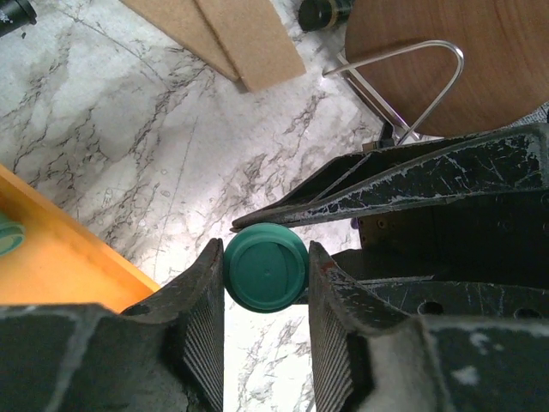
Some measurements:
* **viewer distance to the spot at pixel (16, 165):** 10.8in
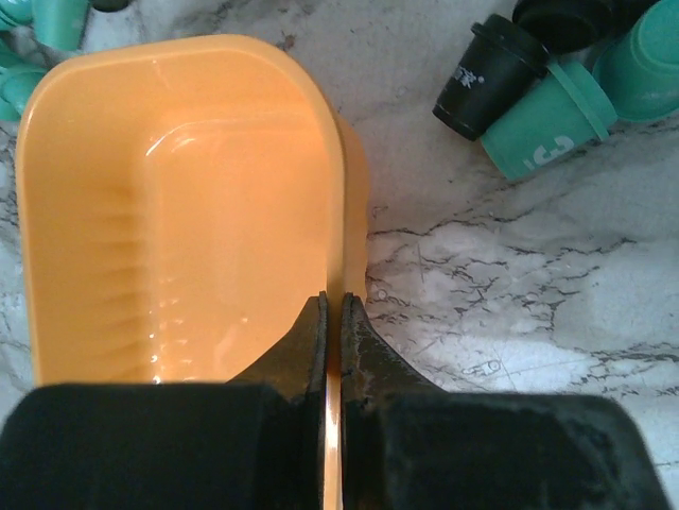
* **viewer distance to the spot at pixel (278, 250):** 8.5in
